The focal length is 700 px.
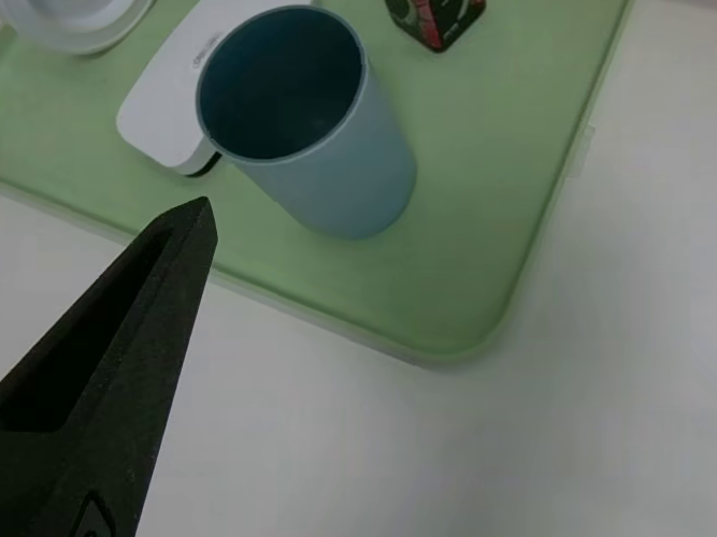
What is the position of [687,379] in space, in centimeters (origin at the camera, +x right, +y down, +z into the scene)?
(14.4, 4.9, 29.5)

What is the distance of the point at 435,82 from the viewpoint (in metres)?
0.374

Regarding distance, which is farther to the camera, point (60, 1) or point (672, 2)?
point (60, 1)

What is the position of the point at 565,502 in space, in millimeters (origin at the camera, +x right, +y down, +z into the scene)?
(90, 101, 296)

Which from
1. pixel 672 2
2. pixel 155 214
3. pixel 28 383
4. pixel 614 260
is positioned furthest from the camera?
pixel 155 214

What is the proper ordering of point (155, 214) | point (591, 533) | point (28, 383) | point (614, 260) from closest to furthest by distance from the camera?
point (28, 383)
point (591, 533)
point (614, 260)
point (155, 214)

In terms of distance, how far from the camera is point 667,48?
34.3 centimetres

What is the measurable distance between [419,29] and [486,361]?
17.7cm

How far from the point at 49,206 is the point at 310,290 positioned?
166 mm

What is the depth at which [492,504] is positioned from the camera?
0.305m

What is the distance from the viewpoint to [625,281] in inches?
12.42

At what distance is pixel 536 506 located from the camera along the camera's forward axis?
0.981ft

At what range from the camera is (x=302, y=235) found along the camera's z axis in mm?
371

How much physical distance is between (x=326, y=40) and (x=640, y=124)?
162 mm

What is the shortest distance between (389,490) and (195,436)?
103 mm

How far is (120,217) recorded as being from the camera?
40.9 cm

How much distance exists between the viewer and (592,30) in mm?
356

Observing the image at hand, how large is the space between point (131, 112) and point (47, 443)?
35.0 centimetres

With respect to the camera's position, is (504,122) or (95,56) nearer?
(504,122)

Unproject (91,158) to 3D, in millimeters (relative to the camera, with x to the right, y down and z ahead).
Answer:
(-157, -66, 429)

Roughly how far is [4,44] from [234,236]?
0.232 m

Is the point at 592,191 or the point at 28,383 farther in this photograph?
the point at 592,191

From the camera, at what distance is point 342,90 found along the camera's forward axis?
12.80 inches
